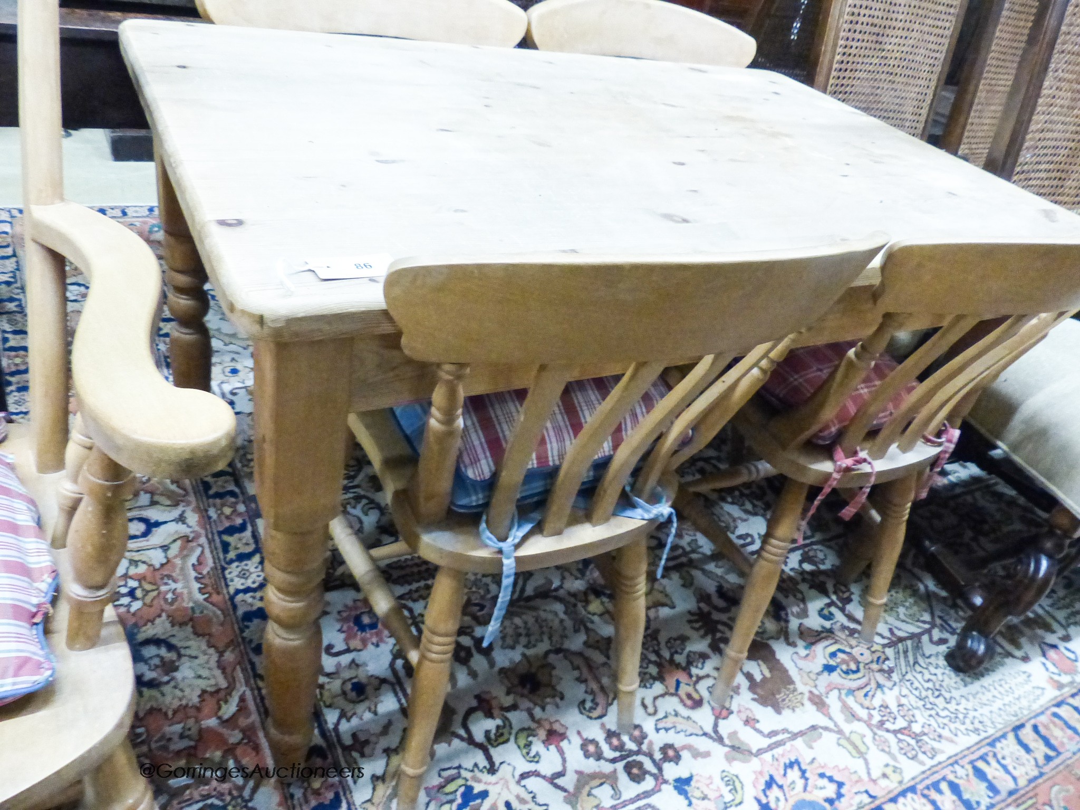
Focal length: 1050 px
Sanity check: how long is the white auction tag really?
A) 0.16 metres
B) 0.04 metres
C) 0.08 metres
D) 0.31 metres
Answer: C) 0.08 metres
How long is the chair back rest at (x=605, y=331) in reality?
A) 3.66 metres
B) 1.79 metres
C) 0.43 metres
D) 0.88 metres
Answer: C) 0.43 metres
